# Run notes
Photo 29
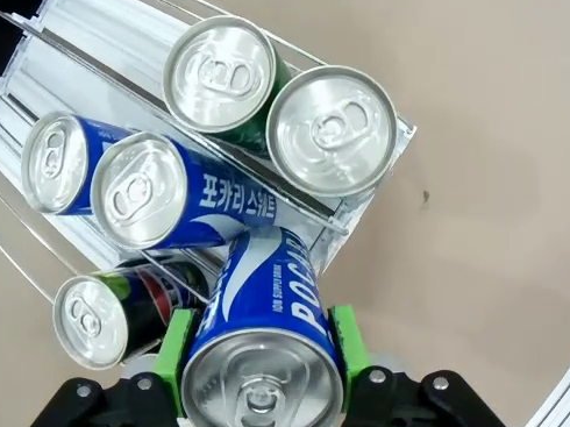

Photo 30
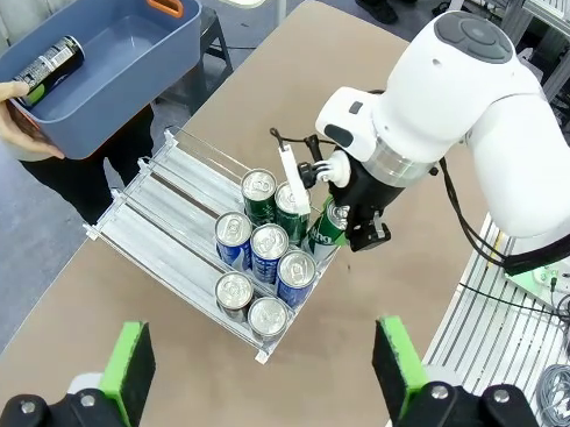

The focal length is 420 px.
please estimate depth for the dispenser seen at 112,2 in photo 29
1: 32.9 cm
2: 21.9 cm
1: 32.9 cm
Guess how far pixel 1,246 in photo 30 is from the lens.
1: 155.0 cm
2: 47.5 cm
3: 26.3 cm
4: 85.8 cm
1: 155.0 cm
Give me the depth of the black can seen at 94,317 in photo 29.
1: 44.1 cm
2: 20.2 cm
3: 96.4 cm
2: 20.2 cm
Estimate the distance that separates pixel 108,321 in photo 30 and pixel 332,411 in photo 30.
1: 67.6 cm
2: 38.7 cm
2: 38.7 cm
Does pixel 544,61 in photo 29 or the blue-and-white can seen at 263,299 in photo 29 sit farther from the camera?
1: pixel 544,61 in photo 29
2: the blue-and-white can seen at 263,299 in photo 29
1: pixel 544,61 in photo 29
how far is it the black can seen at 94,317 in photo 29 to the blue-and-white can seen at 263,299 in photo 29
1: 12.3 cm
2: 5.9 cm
1: 12.3 cm
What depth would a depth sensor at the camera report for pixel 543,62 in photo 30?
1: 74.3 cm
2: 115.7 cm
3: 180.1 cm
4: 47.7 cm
3: 180.1 cm
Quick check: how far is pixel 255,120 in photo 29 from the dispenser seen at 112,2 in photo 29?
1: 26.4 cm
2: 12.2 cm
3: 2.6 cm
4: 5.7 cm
1: 26.4 cm
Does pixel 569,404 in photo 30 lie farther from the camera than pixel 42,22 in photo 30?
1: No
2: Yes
2: Yes
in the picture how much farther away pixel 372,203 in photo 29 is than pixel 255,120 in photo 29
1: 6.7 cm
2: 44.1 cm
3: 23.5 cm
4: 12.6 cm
4: 12.6 cm
